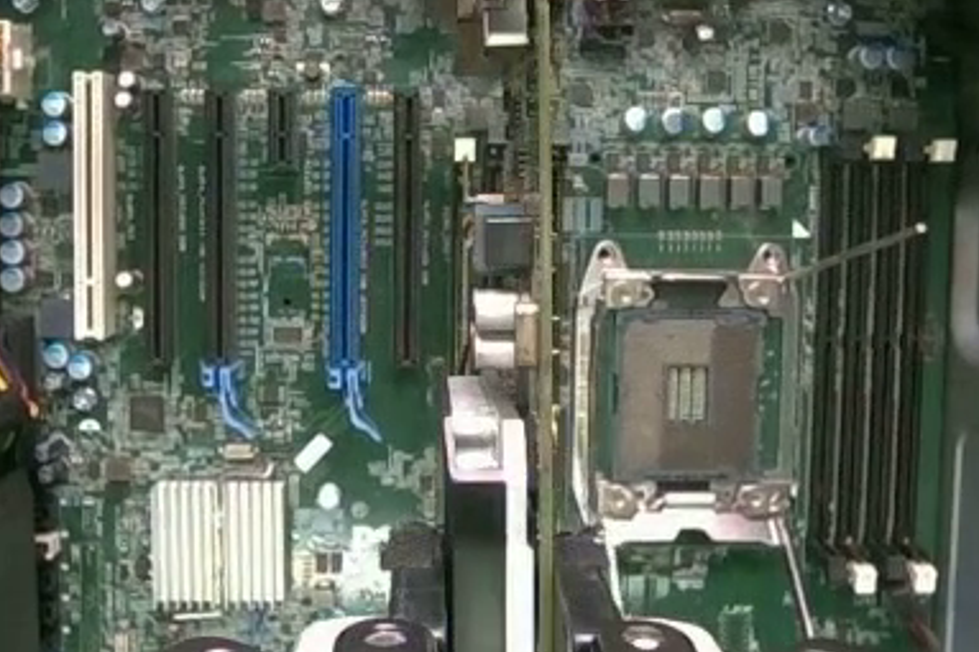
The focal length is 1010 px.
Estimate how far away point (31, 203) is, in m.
0.33
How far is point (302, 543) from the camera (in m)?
0.34
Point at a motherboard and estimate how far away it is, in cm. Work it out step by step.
Pixel: (264, 172)
Opposite edges: (33, 319), (945, 274)
Span in the image = sqrt((945 - 33)^2 + (319 - 274)^2) = 913 px
Actual span: about 30.7 cm
Depth = focal length * actual span / span in the image = 1010 * 30.7 / 913 = 34.0 cm
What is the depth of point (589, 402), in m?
0.34
